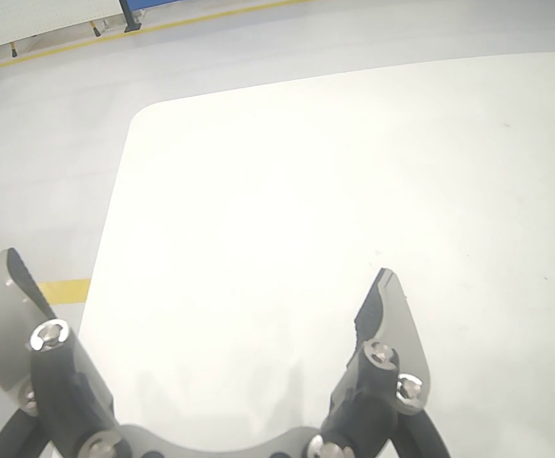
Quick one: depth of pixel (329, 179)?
15.7 in

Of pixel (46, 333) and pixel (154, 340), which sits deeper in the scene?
pixel (154, 340)

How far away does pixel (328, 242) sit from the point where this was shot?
13.3 in

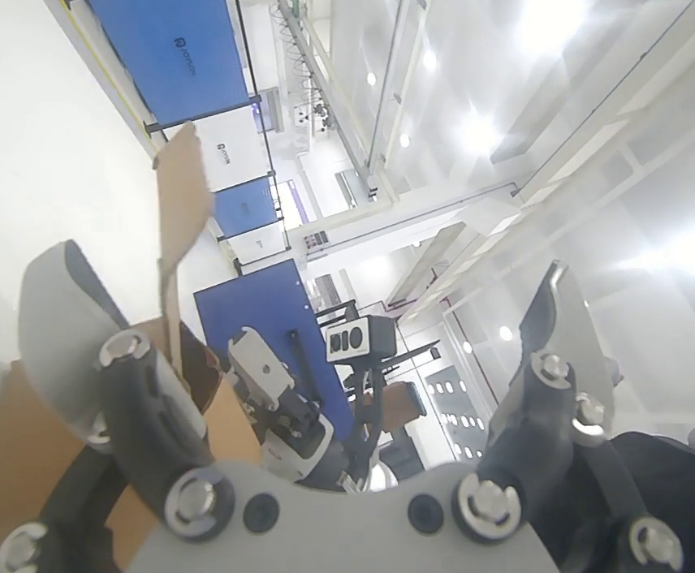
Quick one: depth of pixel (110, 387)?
3.1 in

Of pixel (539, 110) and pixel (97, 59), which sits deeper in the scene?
pixel (539, 110)

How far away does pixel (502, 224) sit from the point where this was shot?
245.9 in

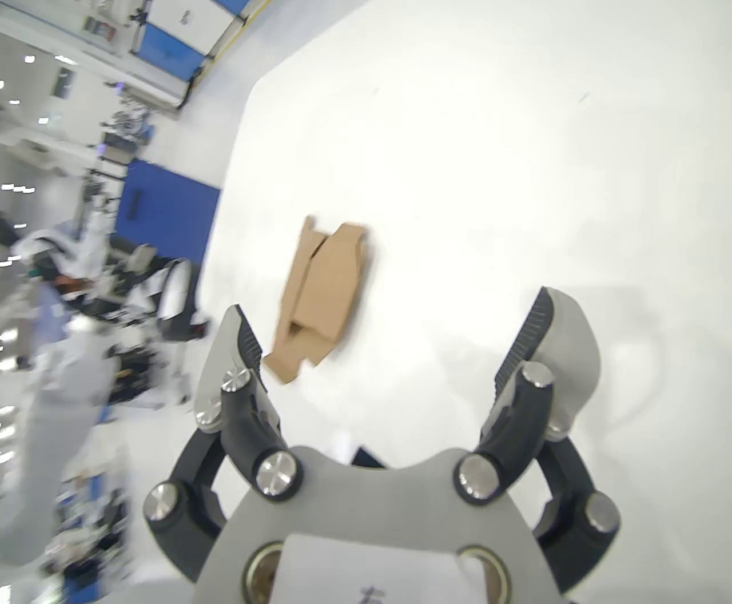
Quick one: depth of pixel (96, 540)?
112.7 in

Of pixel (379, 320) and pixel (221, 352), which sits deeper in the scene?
pixel (379, 320)

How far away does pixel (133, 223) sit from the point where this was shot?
46.4 in

